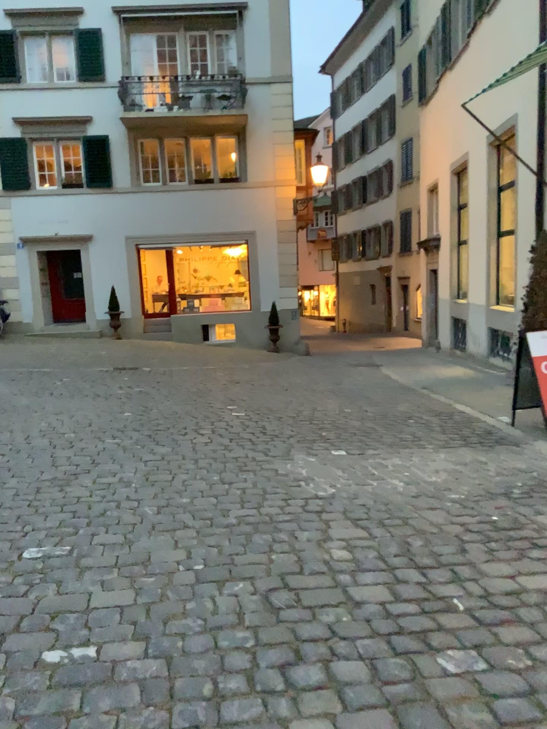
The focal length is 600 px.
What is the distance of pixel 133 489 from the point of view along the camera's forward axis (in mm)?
3945

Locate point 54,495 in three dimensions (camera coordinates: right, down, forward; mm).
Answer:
(-1381, 880, 3812)

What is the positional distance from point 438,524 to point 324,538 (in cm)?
71

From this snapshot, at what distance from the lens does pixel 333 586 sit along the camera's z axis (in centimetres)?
265

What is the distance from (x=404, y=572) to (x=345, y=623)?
57 centimetres

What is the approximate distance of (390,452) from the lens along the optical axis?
196 inches

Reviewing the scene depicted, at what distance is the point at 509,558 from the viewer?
9.82 feet

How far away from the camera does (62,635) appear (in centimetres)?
227

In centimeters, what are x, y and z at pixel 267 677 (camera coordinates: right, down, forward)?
(-1, 107, 201)

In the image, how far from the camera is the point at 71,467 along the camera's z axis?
440 centimetres

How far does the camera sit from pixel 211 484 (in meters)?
4.09

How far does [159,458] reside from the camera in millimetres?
4684

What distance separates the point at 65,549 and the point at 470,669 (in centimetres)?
198

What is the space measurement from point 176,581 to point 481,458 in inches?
118

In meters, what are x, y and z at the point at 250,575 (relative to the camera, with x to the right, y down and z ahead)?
(-0.10, 1.00, 2.75)

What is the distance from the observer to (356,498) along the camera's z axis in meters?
3.85

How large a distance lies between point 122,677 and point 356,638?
85 cm
